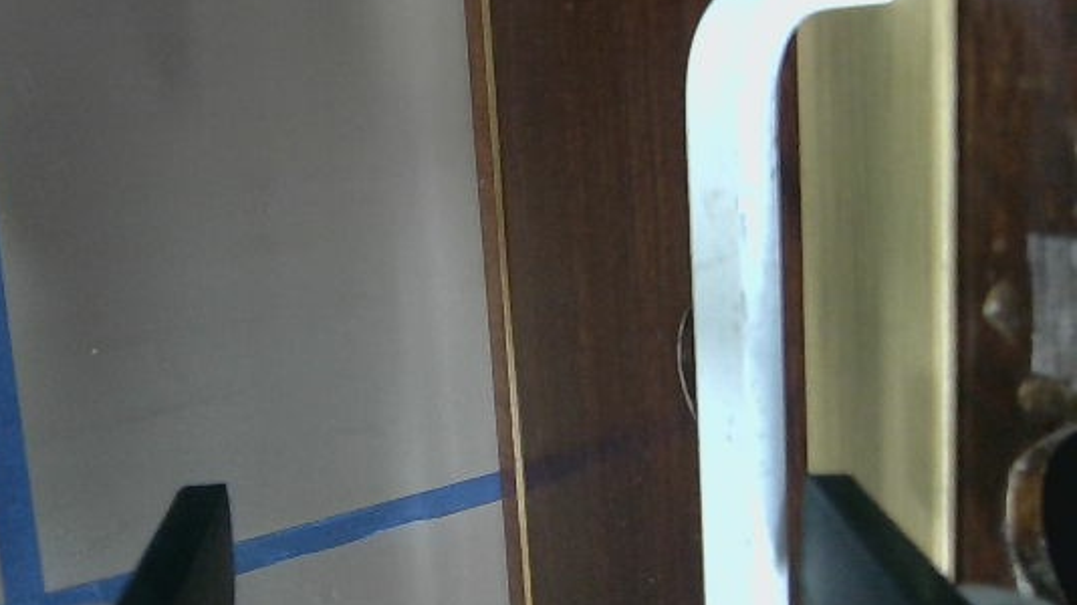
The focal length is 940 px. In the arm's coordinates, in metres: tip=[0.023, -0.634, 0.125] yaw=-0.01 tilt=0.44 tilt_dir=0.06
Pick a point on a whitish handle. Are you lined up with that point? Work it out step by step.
Whitish handle: at (739, 285)
Spot straight below the gripper: (297, 329)
Gap right in the image ≈ 0.025 m
Gap up in the image ≈ 0.039 m
Image right, in the arm's axes = (cos(yaw), sin(yaw)) = (cos(-0.01), sin(-0.01)) = (1.000, -0.010)
Image up, in the arm's axes = (-sin(yaw), cos(yaw)) = (0.010, 1.000)
Move = gap right * image right + gap up * image up = 0.025 * (1.000, -0.010) + 0.039 * (0.010, 1.000) = (0.025, 0.039) m
Target = tip + move = (0.023, -0.634) + (0.025, 0.039) = (0.048, -0.595) m
Distance to move = sqrt(0.025^2 + 0.039^2) = 0.046 m
Lined up (within 0.02 m)? 0.046 >= 0.02, so no
